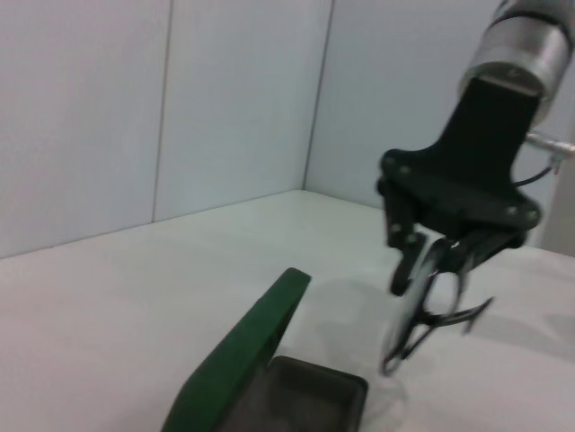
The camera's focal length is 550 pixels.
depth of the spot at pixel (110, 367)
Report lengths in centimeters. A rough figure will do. 35 centimeters
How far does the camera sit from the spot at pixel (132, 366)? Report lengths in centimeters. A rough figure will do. 36 centimeters
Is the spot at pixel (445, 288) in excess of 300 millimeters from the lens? yes
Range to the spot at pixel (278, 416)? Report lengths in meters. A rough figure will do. 0.32 meters
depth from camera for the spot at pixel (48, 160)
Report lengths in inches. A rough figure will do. 19 inches
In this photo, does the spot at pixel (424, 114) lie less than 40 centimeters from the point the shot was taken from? no
